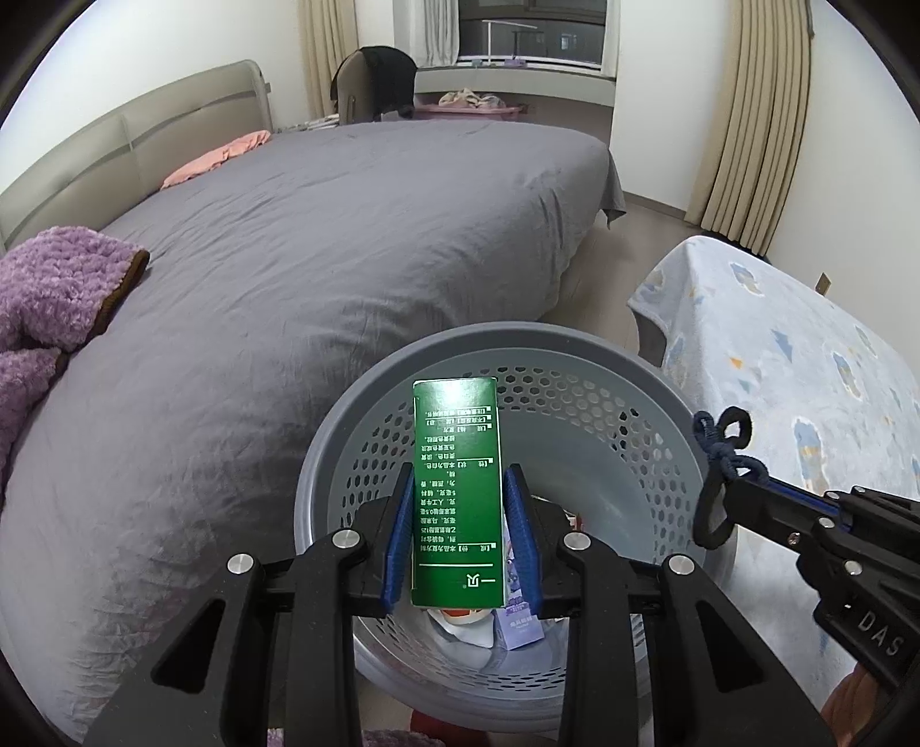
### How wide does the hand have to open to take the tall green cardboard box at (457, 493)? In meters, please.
approximately 0.028m

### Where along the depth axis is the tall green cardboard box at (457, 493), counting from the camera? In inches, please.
approximately 4.3in

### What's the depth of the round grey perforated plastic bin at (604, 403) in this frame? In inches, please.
approximately 10.8in

